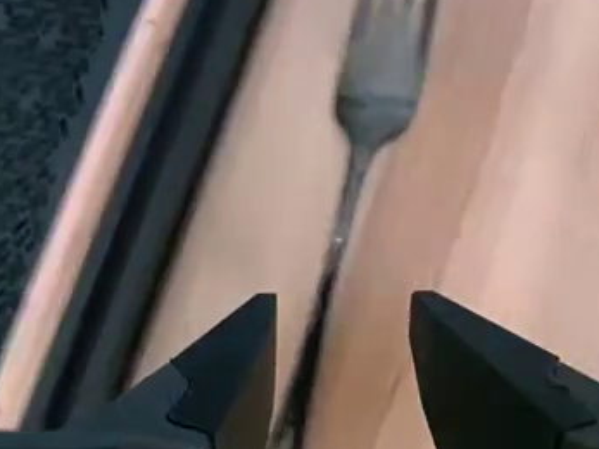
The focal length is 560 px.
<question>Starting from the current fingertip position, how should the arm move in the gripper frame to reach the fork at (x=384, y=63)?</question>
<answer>0.6 inches to the right; 1.7 inches up; 3.2 inches forward.</answer>
